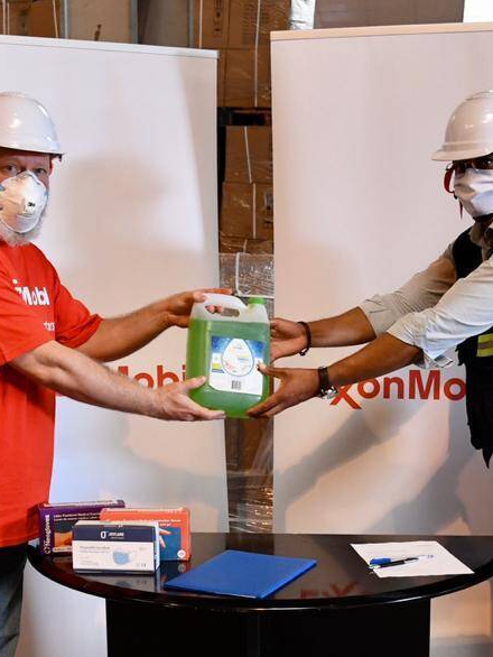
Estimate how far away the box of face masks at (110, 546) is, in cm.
248.4
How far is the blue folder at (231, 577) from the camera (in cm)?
242.4
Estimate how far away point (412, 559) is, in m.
2.609
